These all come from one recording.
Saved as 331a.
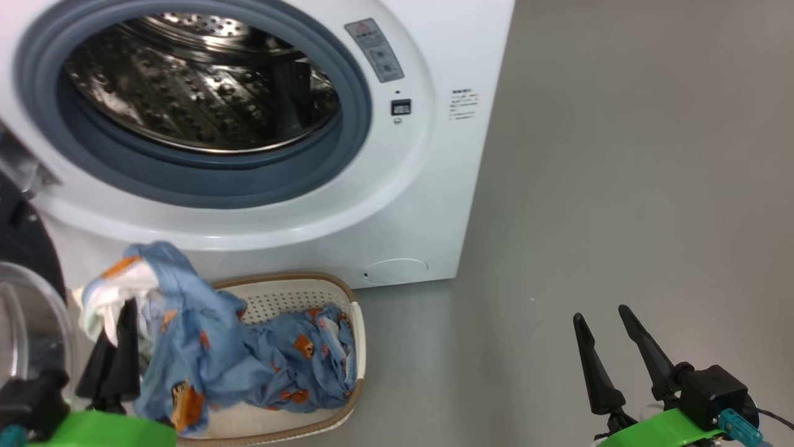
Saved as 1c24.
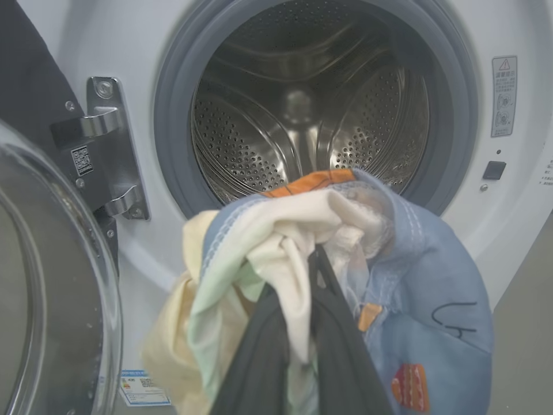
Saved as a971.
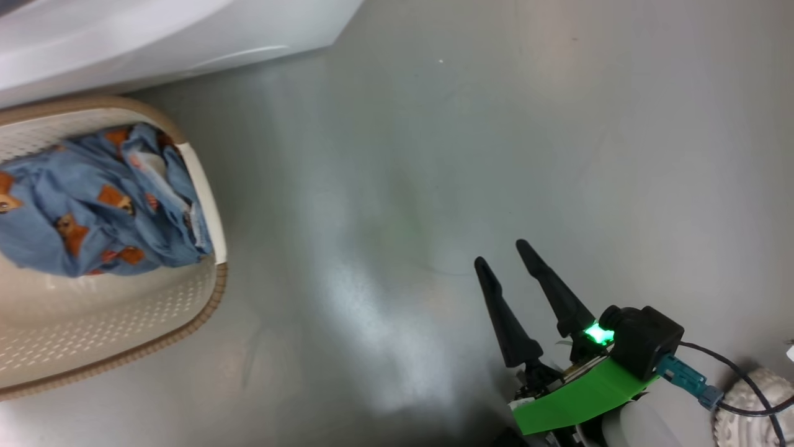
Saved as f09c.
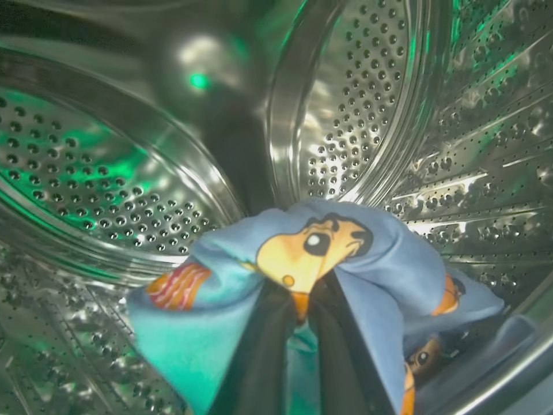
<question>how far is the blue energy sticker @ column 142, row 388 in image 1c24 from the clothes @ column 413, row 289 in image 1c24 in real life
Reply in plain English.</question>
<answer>They're about 49.4 cm apart.</answer>
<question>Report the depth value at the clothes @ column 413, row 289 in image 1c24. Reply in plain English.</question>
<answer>About 10.4 cm from the camera.</answer>
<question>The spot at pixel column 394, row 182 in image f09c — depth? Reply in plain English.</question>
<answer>I'd estimate 36.4 cm.</answer>
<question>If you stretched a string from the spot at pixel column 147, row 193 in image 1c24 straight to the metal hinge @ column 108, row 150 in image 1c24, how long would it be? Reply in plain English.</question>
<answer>Roughly 5.8 cm in a straight line.</answer>
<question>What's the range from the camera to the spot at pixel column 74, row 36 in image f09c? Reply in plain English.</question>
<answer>It's 23.1 cm away.</answer>
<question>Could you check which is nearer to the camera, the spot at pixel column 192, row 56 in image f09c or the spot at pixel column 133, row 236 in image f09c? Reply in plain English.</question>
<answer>That's the spot at pixel column 192, row 56 in image f09c.</answer>
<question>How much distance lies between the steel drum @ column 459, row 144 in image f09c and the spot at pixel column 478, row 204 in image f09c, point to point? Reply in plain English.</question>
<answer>They're about 7.2 cm apart.</answer>
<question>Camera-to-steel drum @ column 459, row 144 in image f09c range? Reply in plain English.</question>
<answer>About 28.6 cm.</answer>
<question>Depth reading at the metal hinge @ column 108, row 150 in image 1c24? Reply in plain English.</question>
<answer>Roughly 27.4 cm from the viewpoint.</answer>
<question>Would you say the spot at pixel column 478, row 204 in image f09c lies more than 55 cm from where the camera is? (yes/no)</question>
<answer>No.</answer>
